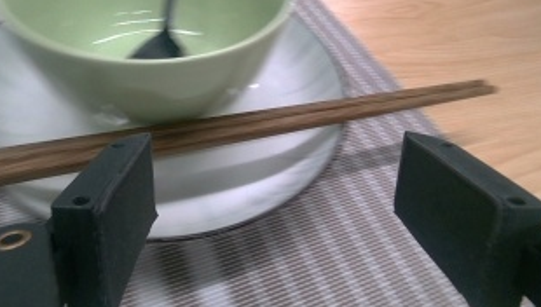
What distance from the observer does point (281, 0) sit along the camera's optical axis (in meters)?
0.161

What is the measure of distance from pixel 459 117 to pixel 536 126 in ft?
0.170

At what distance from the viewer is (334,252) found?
17.1 cm

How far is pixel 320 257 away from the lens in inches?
6.63

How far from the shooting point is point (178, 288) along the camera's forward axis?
0.148 meters

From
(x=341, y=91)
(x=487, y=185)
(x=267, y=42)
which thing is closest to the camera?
(x=487, y=185)

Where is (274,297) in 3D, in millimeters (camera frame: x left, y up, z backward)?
(-1, -57, -154)

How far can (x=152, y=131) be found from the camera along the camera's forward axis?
0.148 metres

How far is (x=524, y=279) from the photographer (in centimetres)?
7.6

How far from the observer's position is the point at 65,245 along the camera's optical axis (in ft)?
0.217

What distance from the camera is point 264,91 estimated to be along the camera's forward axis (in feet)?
0.700

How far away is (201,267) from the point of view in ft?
0.508

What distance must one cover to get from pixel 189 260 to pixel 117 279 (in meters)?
0.084

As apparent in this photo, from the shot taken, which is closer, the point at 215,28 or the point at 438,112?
the point at 215,28

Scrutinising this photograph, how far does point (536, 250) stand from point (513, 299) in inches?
0.45

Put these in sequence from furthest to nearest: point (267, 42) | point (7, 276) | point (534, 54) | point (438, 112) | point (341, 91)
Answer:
point (534, 54), point (438, 112), point (341, 91), point (267, 42), point (7, 276)

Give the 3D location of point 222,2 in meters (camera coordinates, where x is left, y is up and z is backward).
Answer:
(0.027, 0.083, -0.204)

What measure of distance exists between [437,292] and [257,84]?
13.3 centimetres

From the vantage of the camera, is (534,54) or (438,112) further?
(534,54)

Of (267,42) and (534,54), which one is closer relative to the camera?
(267,42)

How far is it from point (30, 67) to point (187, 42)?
84 mm

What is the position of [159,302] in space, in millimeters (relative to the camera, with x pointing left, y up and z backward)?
(42, -57, -143)

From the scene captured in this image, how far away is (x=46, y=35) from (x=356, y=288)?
0.172m
